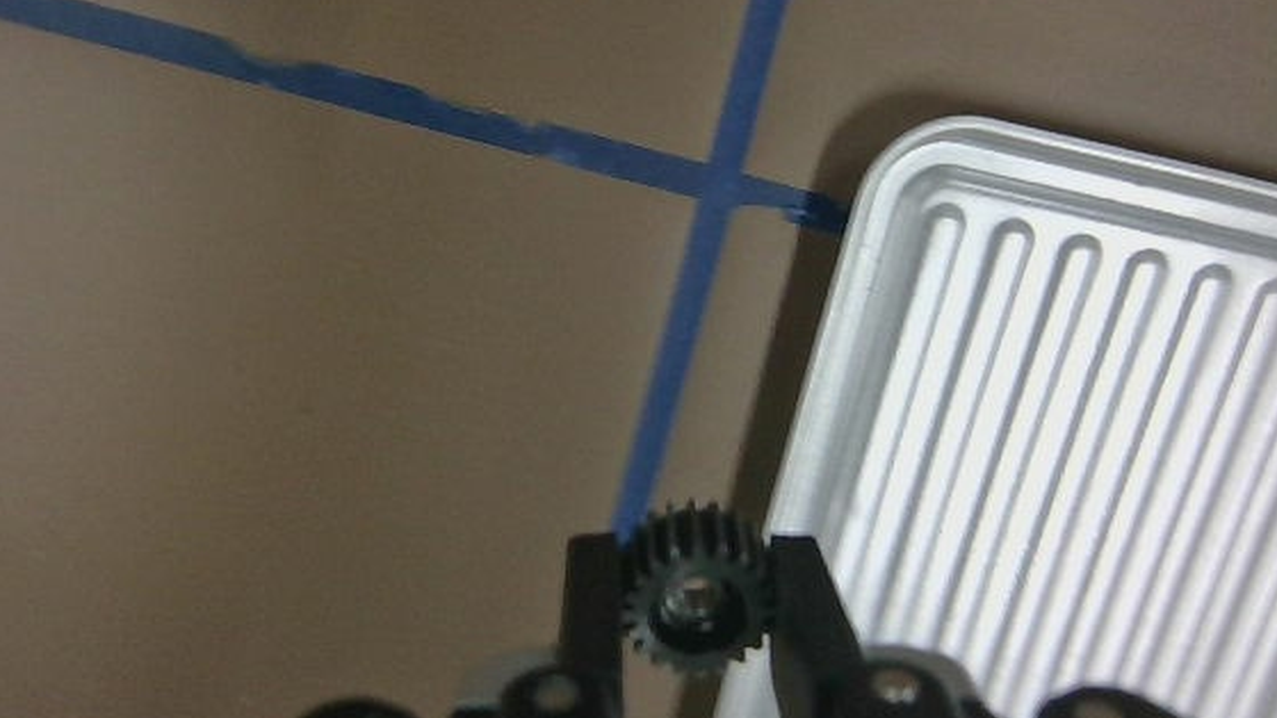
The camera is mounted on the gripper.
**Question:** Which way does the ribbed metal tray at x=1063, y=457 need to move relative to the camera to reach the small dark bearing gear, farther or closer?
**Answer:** Closer.

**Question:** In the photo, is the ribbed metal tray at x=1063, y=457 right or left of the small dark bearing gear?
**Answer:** Right.

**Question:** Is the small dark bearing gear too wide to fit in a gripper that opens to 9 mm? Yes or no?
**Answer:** Yes.

